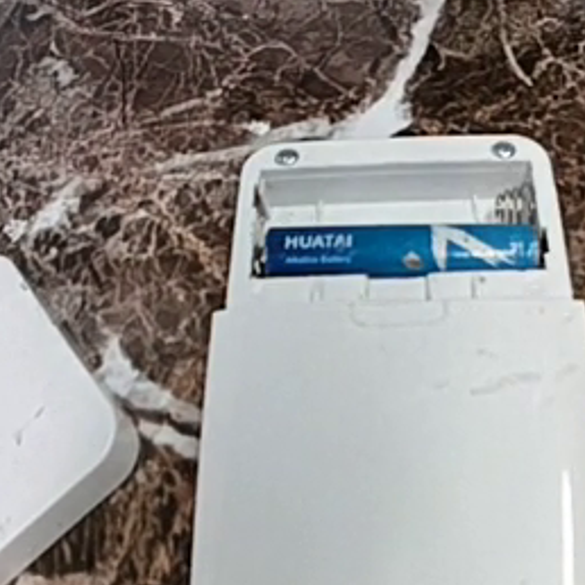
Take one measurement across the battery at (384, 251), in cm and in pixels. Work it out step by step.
Actual size ≈ 4.2 cm
Endpoints: (264, 251), (540, 251)
Size in the image = 540 - 264 = 276 px
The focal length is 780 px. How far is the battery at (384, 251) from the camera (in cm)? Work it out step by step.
Depth = focal length · actual size / size in the image = 780 · 4.2 / 276 = 11.9 cm
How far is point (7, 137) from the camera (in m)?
0.161
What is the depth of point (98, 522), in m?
0.119
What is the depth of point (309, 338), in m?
0.108
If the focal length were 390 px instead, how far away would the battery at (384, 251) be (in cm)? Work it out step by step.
Depth = focal length · actual size / size in the image = 390 · 4.2 / 276 = 5.9 cm
